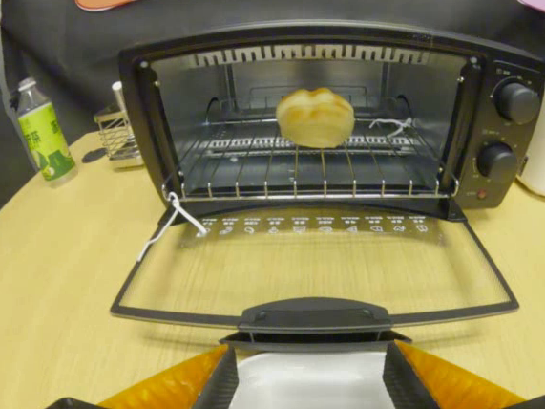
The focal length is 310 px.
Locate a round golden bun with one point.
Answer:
(315, 117)

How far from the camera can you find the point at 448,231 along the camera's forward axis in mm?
260

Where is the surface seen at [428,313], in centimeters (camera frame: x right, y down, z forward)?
(8.5, 6.8, 14.7)

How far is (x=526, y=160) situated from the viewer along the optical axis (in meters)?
0.284

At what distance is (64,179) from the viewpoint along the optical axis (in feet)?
1.409

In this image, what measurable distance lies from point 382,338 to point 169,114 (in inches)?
9.50

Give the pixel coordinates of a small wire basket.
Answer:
(119, 136)

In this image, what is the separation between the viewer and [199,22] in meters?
0.505

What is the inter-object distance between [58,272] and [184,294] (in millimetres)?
167

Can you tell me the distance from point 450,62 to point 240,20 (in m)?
0.465

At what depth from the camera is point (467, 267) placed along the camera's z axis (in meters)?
0.219

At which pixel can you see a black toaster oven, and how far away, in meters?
[498,120], 0.188 meters

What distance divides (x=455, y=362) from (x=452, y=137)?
19.2 cm

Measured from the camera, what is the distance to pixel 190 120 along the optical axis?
0.289 metres

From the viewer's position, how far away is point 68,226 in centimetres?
34.1

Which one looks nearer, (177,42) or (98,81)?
(177,42)

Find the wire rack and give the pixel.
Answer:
[303, 168]

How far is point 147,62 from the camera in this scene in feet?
0.617

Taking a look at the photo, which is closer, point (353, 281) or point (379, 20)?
point (353, 281)

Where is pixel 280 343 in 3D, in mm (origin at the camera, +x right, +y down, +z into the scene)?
(3, 86, 154)

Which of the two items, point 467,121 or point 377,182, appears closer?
point 467,121

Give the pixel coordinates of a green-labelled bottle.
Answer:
(43,132)
